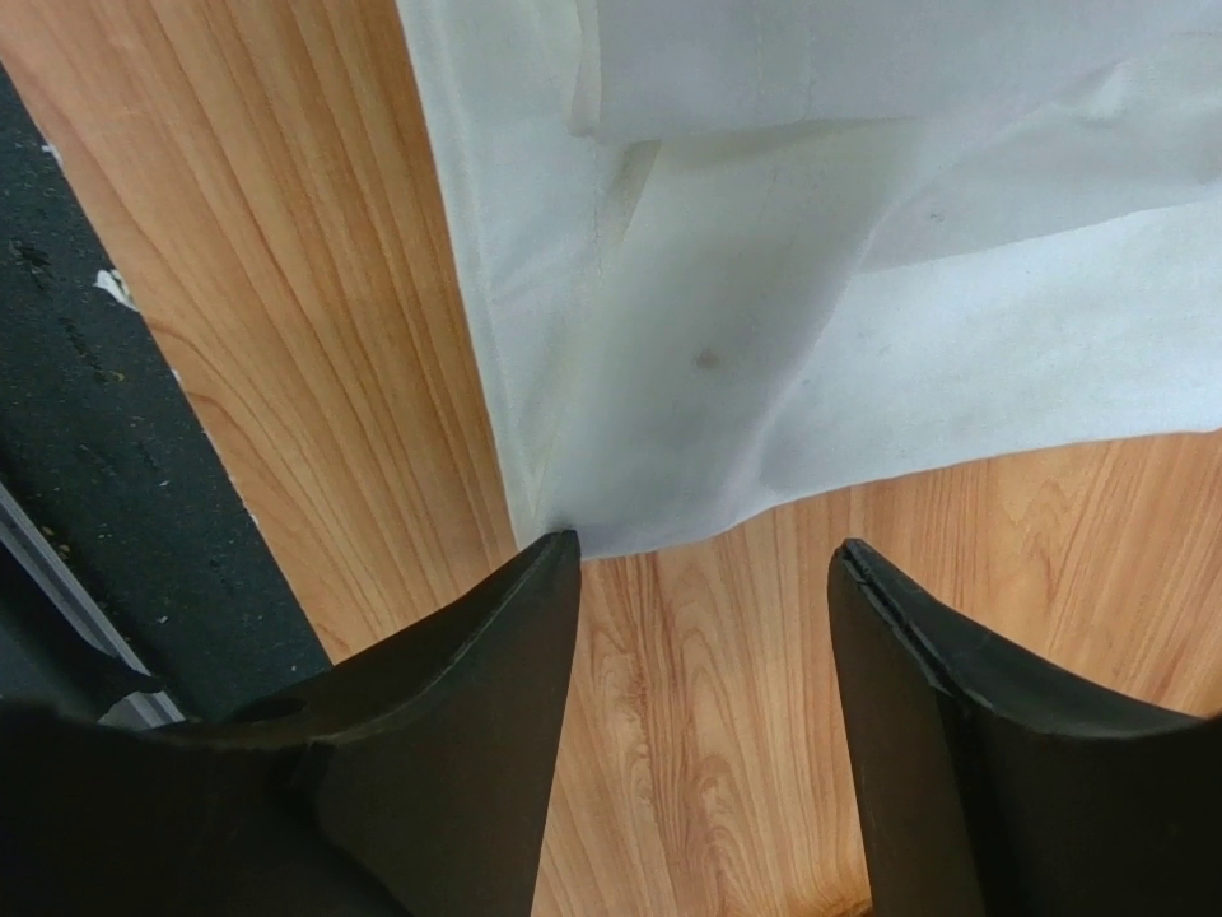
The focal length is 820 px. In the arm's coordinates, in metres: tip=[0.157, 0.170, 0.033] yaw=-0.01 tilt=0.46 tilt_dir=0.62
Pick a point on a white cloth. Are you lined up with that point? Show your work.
White cloth: pixel (876, 237)
Going straight down, the gripper lands at: (685, 523)
Error right in the image ≈ 0.029 m
Error up in the image ≈ 0.054 m
Image right, in the arm's axes = (cos(yaw), sin(yaw)) = (cos(-0.01), sin(-0.01)) = (1.000, -0.010)
Image up, in the arm's axes = (-sin(yaw), cos(yaw)) = (0.010, 1.000)
Move = error right * image right + error up * image up = 0.029 * (1.000, -0.010) + 0.054 * (0.010, 1.000) = (0.030, 0.054) m
Target = tip + move = (0.157, 0.170) + (0.030, 0.054) = (0.187, 0.224) m
Distance to move = sqrt(0.030^2 + 0.054^2) = 0.062 m
Lined up (within 0.02 m)? 0.062 >= 0.02, so no
